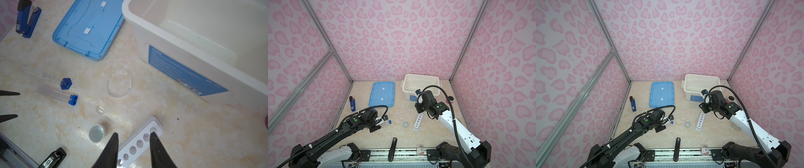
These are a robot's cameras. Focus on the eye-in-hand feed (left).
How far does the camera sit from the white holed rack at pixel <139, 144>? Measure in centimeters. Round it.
23 cm
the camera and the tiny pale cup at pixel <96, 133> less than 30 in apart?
yes
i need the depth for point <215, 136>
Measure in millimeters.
262 mm
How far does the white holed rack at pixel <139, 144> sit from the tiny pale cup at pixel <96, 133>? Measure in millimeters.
130 mm
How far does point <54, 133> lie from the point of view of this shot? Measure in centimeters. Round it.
30 cm
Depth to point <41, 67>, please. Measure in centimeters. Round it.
37 cm
